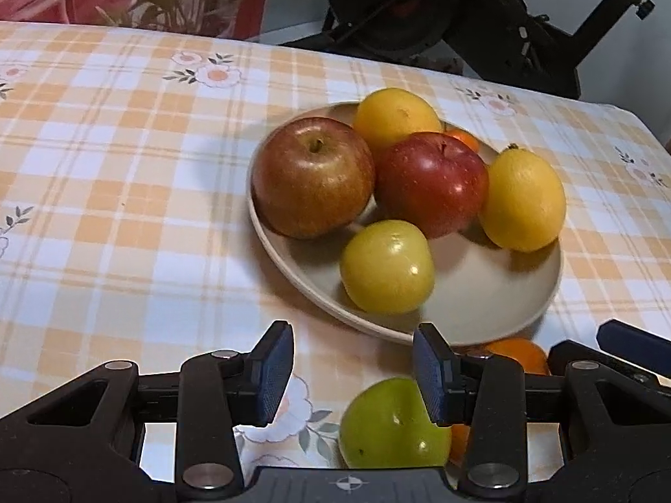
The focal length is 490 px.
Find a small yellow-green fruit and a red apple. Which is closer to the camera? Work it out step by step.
Small yellow-green fruit: at (388, 267), depth ≈ 22.3 cm
Red apple: at (433, 183), depth ≈ 25.2 cm
Depths: 22.3 < 25.2
Closer to the camera: small yellow-green fruit
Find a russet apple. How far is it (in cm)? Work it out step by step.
Pixel: (313, 178)
Edge pixels: (252, 193), (372, 157)
Apparent size = √((372 - 252)² + (193 - 157)²) = 125 px
Physical size ≈ 6.4 cm
Depth = focal length · physical size / apparent size = 490 · 6.4 / 125 = 25.1 cm
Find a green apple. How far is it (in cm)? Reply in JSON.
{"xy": [393, 421], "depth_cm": 16.9}
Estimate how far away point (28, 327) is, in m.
0.193
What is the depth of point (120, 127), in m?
0.305
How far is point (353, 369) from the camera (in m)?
0.227
